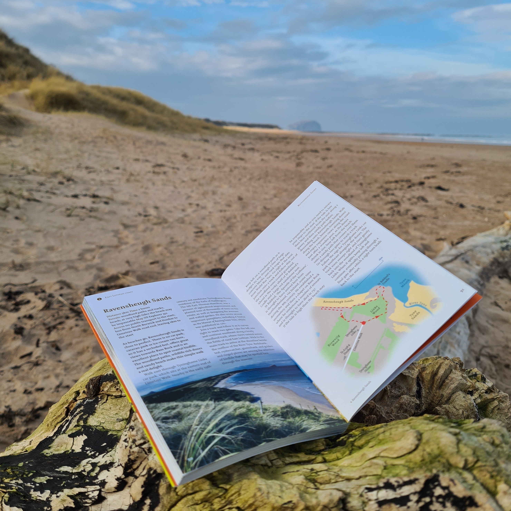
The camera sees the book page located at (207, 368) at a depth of 32.7 cm.
